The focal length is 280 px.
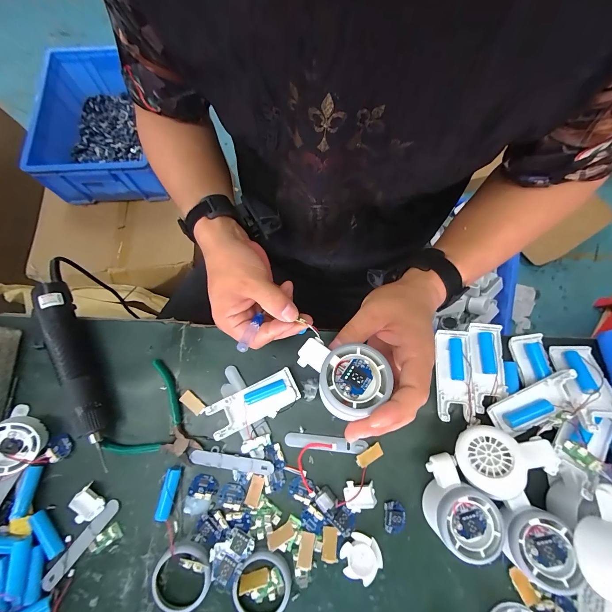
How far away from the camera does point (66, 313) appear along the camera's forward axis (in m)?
0.346

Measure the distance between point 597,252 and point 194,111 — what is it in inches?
62.24

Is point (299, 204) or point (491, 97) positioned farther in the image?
point (299, 204)

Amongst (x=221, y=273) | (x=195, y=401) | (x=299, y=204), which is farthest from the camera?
(x=195, y=401)

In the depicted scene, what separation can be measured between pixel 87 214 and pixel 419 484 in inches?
39.45

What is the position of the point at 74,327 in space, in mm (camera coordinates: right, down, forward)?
(-285, 27, 348)

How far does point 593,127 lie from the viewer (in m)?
0.216

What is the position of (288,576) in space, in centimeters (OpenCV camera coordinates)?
(-1.8, 28.0, 29.4)

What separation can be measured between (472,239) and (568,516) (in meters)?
0.288

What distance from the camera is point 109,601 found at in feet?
0.949

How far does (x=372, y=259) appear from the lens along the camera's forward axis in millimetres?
409

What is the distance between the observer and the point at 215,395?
34.3 cm

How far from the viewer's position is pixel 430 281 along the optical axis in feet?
0.930

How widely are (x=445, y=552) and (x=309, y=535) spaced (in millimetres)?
145

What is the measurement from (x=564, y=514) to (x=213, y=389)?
388 millimetres

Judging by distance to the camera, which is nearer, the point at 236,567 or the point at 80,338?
the point at 236,567

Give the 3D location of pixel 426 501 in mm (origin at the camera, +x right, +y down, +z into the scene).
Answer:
(130, 210, 305)

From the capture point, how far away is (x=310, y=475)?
1.048ft

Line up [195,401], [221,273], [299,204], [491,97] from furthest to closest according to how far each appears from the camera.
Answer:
[195,401] → [299,204] → [221,273] → [491,97]

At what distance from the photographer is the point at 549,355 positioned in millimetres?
340

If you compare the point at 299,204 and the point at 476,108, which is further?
the point at 299,204

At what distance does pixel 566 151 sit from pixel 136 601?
1.937ft

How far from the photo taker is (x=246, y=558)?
291 mm
